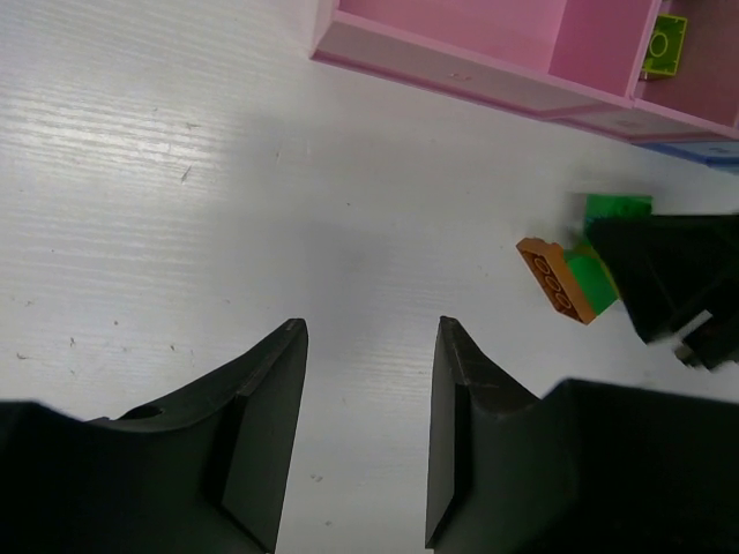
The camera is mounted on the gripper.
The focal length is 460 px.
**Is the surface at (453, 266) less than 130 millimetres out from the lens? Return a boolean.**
False

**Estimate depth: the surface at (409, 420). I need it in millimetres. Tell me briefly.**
317 millimetres or so.

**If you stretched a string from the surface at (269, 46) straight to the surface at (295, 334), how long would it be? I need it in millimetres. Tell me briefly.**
Somewhere around 179 millimetres.

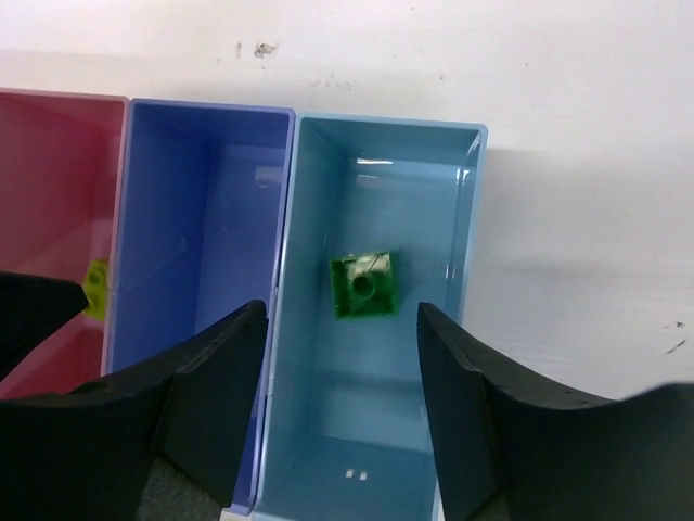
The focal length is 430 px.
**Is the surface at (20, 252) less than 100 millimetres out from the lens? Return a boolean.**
False

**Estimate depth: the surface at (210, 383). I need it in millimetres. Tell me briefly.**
95 millimetres or so.

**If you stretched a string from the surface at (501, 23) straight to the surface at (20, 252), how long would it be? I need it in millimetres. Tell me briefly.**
Somewhere around 275 millimetres.

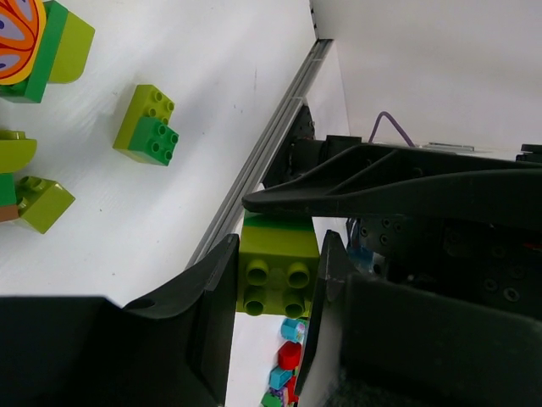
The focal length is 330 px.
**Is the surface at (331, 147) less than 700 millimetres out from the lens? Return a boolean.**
True

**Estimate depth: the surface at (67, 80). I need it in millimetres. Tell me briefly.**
217 millimetres or so.

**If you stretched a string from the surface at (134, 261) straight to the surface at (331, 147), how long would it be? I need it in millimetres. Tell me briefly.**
Somewhere around 338 millimetres.

